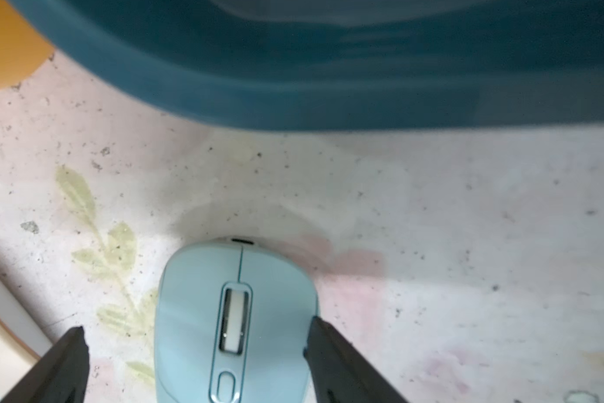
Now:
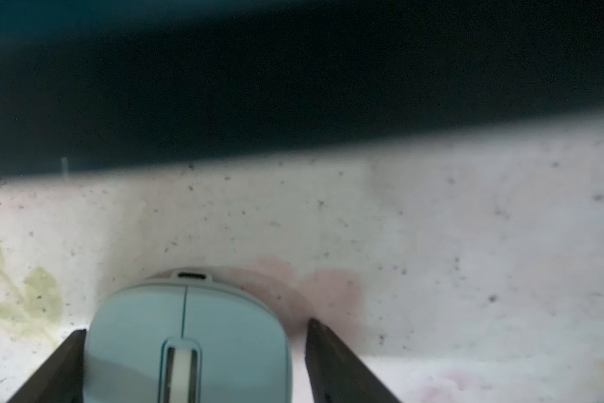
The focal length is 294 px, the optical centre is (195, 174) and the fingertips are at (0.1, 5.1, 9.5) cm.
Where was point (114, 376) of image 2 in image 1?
[183, 308]
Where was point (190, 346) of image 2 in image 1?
[244, 288]
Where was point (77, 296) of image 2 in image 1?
[149, 250]
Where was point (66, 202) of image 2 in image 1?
[155, 172]
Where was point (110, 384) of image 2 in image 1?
[179, 314]
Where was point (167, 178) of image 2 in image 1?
[239, 161]
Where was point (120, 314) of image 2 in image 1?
[188, 262]
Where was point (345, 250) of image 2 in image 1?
[375, 234]
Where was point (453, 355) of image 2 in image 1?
[457, 333]
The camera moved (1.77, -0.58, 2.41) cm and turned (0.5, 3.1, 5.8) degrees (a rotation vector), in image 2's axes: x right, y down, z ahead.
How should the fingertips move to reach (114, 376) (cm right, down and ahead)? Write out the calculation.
In image 1: (183, 308)
Lens distortion: small
Corrected for the turn = (183, 308) rotated by (-0.5, -3.1, -5.8) degrees = (181, 313)
Parallax in x = 181 - 114 = 67 px
Pixels from centre = 181 - 195 = -14 px
Depth = (focal length * move right - pixels from centre * move ahead) / parallax = (294 * 1.77 - (-14) * 2.41) / 67 = (520.38 - (-33.74)) / 67 = 554.12 / 67 = 8.3 cm
Right of the camera ~ -2.3 cm
Down from the camera ~ 5.3 cm
From the fingertips = (right, down, depth) - fingertips = (-2.3, 5.3, 8.3) - (0.1, 5.1, 9.5) = (-2.4, 0.2, -1.2) cm
If I closed now, would that point be between the fingertips? maybe
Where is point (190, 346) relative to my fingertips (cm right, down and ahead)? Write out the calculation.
In image 1: (244, 288)
Lens distortion: small
Corrected for the turn = (244, 288) rotated by (-0.5, -3.1, -5.8) degrees = (239, 285)
Parallax in y = 285 - 346 = -61 px
Pixels from centre = 285 - 174 = 111 px
Depth = (focal length * move down - pixels from centre * move ahead) / parallax = (294 * (-0.58) - 111 * 2.41) / (-61) = (-170.52 - 267.51) / (-61) = -438.03 / (-61) = 7.2 cm
Right of the camera ~ -0.1 cm
Down from the camera ~ 3.9 cm
From the fingertips = (right, down, depth) - fingertips = (-0.1, 3.9, 7.2) - (0.1, 5.1, 9.5) = (-0.2, -1.2, -2.3) cm
If I closed now, would that point be between the fingertips? no
